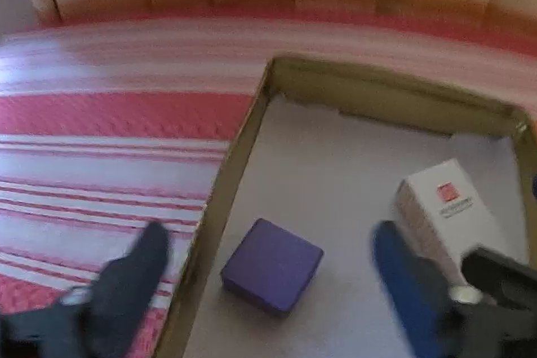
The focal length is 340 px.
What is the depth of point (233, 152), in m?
0.176
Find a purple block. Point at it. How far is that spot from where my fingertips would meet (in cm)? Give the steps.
Where the fingertips would meet: at (269, 226), depth: about 13.1 cm
Purple block: at (272, 268), depth: about 15.8 cm
Ahead = object depth - fingertip depth = 15.8 - 13.1 = 2.7 cm
Right of the fingertips: about 0.1 cm
Down from the fingertips: about 2.8 cm
Total distance = sqrt(ahead^2 + right^2 + down^2) = sqrt(2.7^2 + 0.1^2 + 2.8^2) = 3.9 cm
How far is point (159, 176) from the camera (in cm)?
22.0
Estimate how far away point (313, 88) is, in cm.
24.6
